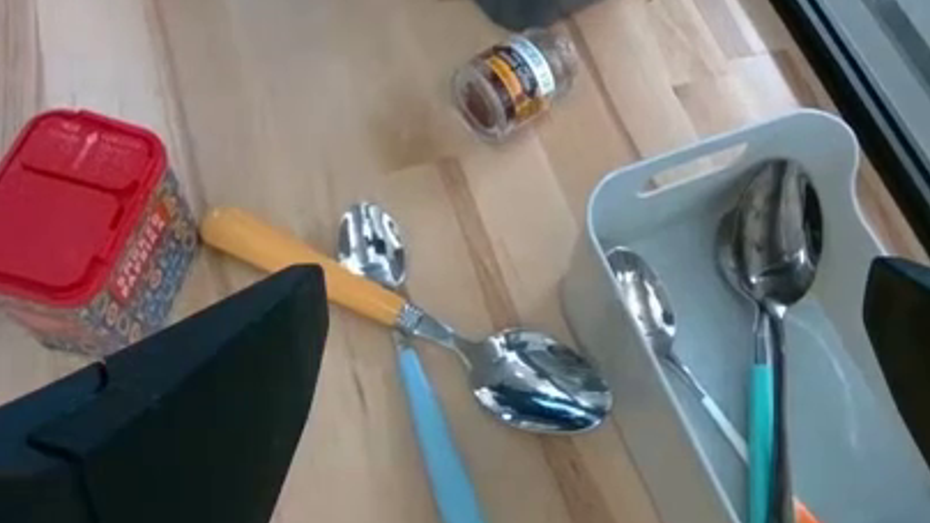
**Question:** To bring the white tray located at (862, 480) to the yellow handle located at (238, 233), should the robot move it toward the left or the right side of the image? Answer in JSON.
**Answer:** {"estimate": "left"}

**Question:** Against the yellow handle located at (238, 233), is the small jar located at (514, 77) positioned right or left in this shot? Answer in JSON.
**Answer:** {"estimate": "right"}

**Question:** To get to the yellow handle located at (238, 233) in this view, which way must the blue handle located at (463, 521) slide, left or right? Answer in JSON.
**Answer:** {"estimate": "left"}

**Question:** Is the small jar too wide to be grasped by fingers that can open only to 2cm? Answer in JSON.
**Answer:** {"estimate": true}

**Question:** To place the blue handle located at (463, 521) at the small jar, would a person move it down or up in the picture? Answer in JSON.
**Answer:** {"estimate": "up"}

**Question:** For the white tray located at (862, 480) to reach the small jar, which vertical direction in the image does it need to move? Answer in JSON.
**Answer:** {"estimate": "up"}

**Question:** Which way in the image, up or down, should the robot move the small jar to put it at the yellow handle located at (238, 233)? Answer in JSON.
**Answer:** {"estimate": "down"}

